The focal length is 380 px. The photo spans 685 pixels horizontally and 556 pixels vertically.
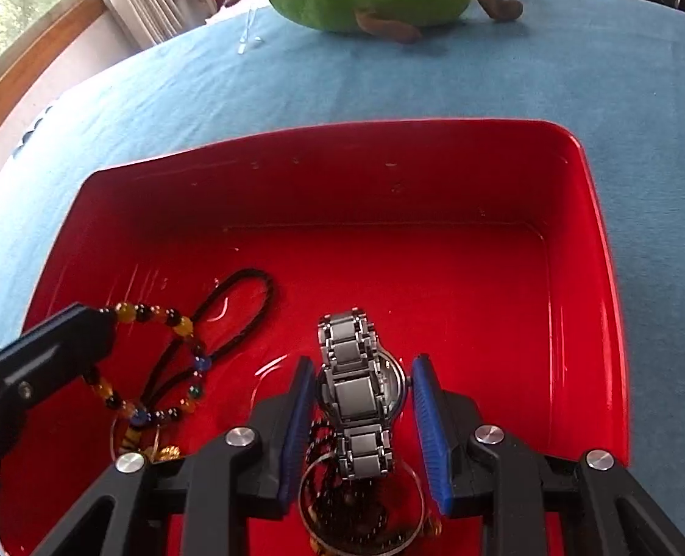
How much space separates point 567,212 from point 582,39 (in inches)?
9.05

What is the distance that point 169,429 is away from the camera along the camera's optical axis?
17.2 cm

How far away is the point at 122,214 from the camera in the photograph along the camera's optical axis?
0.20 meters

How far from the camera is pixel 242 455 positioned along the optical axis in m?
0.07

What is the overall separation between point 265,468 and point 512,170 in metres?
0.13

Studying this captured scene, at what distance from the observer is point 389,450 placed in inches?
4.18

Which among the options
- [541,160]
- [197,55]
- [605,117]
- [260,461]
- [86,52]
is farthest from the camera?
[86,52]

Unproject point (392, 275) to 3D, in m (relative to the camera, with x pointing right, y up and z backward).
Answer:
(0.024, 0.001, -0.177)

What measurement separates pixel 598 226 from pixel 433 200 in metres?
0.08

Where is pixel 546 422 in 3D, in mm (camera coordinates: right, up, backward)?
(83, -60, -129)

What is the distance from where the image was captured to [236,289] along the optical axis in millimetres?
198

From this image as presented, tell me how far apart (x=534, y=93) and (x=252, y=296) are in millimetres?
219

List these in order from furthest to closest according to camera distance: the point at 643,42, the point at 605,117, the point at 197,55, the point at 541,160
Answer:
the point at 197,55 → the point at 643,42 → the point at 605,117 → the point at 541,160

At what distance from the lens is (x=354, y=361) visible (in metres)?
0.12

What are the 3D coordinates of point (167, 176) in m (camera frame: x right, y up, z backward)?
(-0.092, 0.052, -0.176)

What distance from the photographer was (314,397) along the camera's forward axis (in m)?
0.10

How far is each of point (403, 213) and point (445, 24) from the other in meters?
0.21

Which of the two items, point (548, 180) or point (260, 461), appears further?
point (548, 180)

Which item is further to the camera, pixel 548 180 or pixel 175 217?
pixel 175 217

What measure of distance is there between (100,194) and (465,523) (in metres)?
0.25

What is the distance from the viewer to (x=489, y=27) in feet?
0.81

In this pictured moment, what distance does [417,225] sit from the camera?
0.18 meters

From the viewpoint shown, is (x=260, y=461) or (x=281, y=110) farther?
(x=281, y=110)
